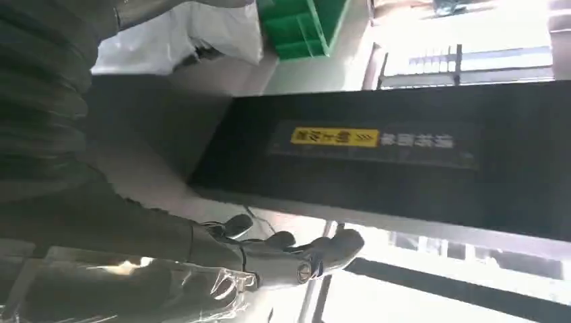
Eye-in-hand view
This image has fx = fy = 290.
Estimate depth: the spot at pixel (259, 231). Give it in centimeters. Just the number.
55.5
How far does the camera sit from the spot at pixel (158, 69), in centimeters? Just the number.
29.5
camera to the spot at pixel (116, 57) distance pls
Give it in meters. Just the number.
0.254
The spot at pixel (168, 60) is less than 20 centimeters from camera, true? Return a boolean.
false
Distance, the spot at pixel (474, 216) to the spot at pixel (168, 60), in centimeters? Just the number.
31.0
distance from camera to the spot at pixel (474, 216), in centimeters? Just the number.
20.8
